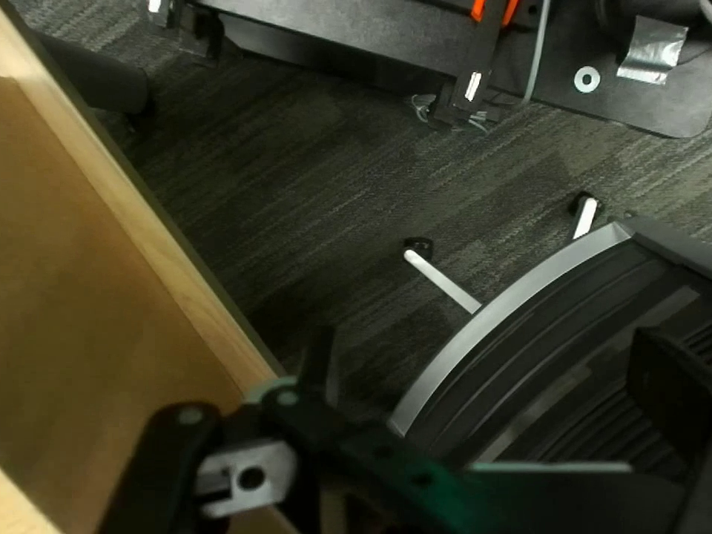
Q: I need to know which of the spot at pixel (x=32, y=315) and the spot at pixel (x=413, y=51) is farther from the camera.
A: The spot at pixel (x=413, y=51)
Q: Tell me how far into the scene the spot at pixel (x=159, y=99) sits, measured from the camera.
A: 117.8 centimetres
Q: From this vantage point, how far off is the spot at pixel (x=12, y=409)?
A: 28.0 centimetres
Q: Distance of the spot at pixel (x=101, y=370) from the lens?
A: 36.5 centimetres
